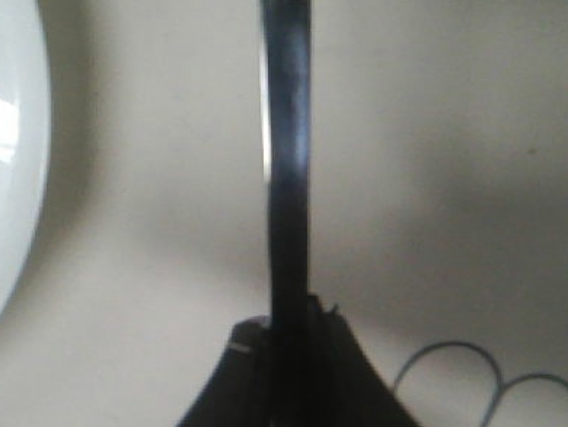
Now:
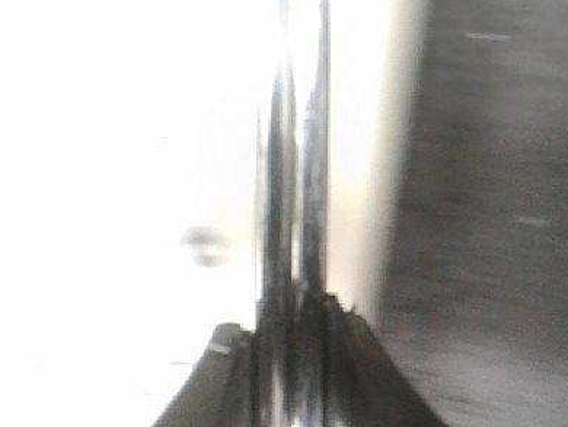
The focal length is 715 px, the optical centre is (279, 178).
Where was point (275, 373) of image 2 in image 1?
moved
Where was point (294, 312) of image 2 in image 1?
moved
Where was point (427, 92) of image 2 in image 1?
out of view
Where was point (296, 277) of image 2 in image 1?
moved
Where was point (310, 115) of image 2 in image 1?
moved
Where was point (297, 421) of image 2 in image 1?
moved
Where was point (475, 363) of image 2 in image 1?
out of view
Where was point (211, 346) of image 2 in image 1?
on the gripper
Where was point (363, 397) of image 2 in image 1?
on the gripper
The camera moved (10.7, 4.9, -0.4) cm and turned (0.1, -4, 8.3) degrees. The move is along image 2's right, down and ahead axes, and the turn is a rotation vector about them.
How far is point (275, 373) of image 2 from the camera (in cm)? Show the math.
Same point in image 1: it moved, so can't triangulate
Depth ≈ 10.2 cm
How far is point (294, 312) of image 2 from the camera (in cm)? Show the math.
Same point in image 1: it moved, so can't triangulate
Depth ≈ 10.6 cm
